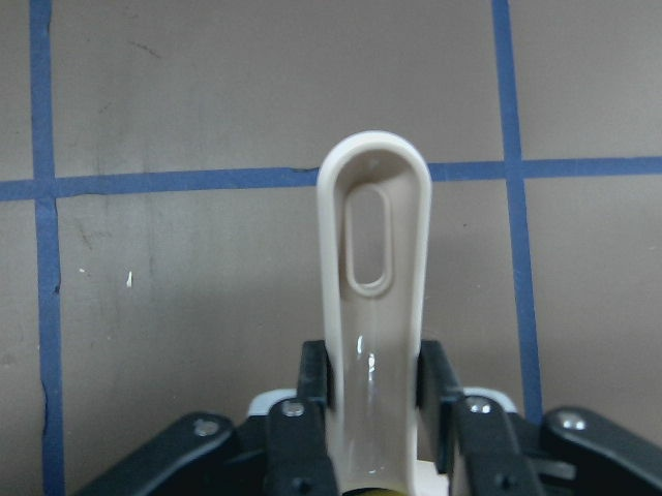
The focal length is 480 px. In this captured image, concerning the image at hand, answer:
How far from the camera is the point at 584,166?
0.258 m

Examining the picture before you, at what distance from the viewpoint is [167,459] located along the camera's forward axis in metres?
0.092

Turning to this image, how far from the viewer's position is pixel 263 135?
0.247m

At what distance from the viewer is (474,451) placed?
0.290ft

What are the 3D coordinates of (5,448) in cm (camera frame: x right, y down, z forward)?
(-15.8, 9.6, 22.7)

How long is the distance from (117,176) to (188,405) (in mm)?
119

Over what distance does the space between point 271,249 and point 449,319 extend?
0.319 feet

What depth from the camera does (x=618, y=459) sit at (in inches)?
3.53

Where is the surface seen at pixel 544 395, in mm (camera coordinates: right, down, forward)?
(106, 76, 248)

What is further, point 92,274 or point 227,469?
point 92,274

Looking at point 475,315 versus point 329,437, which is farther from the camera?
point 475,315

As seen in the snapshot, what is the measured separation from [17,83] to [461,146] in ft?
0.747

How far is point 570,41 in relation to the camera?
10.36 inches

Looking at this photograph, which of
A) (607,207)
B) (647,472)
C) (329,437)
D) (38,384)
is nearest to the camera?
(647,472)

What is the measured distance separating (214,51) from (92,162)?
0.084 m

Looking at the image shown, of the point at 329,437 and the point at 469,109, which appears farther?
the point at 469,109

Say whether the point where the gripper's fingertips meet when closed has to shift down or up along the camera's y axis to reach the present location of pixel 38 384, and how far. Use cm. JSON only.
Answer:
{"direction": "down", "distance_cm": 2.7}

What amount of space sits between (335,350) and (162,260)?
0.126 m

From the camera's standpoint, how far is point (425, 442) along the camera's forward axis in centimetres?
23.6

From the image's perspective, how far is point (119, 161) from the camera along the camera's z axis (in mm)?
241

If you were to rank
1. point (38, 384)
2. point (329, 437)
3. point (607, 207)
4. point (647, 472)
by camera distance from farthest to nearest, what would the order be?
point (607, 207) → point (38, 384) → point (329, 437) → point (647, 472)

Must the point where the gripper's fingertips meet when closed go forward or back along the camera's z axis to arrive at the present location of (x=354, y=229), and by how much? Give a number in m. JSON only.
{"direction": "forward", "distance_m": 0.086}

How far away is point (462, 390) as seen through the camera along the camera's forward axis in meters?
0.122

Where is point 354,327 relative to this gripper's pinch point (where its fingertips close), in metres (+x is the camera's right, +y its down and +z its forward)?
(-0.006, -0.012, 0.002)

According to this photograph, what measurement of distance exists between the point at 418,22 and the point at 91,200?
19.2 cm

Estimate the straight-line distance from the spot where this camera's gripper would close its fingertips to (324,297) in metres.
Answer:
0.030

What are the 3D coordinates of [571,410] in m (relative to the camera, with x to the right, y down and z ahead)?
(0.051, 0.036, 0.105)
